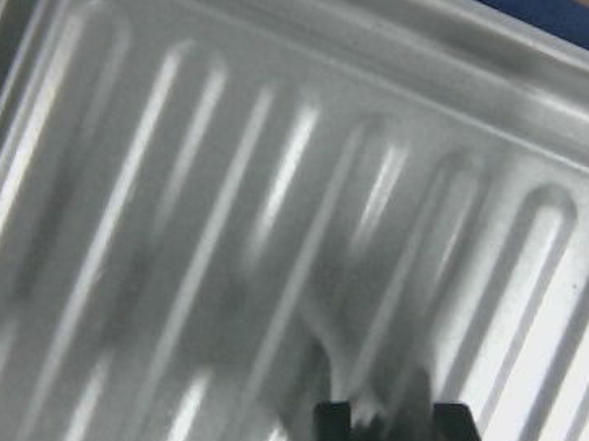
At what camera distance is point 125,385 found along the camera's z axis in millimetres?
162

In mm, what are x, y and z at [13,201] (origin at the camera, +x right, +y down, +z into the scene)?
(-57, -4, 156)

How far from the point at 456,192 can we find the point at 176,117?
61 mm

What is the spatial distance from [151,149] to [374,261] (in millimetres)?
52

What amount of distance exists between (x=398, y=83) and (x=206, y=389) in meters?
0.08

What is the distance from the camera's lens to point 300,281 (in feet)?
0.53

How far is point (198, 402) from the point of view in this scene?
0.535 ft

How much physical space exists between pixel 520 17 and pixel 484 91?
18 millimetres

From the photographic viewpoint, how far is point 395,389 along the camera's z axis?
16.4 centimetres

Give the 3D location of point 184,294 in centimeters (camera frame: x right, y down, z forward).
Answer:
(-2.3, 1.5, 16.0)

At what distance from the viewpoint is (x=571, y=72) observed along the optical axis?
0.15m

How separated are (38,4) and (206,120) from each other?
40mm

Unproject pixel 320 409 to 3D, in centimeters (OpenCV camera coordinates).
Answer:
(0.5, 3.9, 15.7)

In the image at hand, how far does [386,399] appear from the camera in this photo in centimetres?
16.4

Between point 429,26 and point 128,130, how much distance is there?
6.5cm

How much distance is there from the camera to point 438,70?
6.11 inches

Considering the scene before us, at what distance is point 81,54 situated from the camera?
0.15m

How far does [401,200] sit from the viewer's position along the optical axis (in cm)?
15.9
